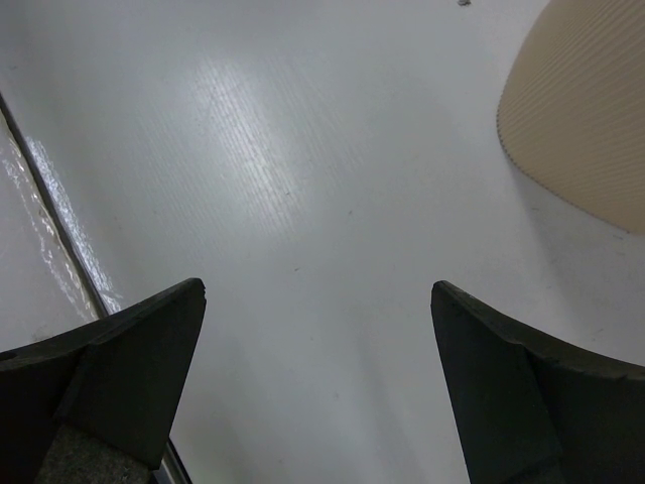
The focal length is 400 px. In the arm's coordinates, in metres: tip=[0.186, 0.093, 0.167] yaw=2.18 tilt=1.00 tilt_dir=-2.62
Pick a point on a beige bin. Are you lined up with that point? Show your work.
Beige bin: pixel (571, 105)
Spot straight below the gripper: (296, 290)
Offset right in the picture: about 0.171 m
Offset up in the picture: about 0.118 m
Picture right, in the arm's axes = (cos(yaw), sin(yaw)) = (cos(2.18), sin(2.18)) = (-0.572, 0.820)
Picture up, in the arm's axes = (-sin(yaw), cos(yaw)) = (-0.820, -0.572)
Move = offset right * picture right + offset up * picture up = 0.171 * (-0.572, 0.820) + 0.118 * (-0.820, -0.572) = (-0.195, 0.073) m
New position = tip + move = (0.186, 0.093) + (-0.195, 0.073) = (-0.009, 0.166) m
Distance to move = sqrt((-0.195)^2 + 0.073^2) = 0.208 m
Lined up (within 0.02 m)? 0.208 >= 0.02, so no
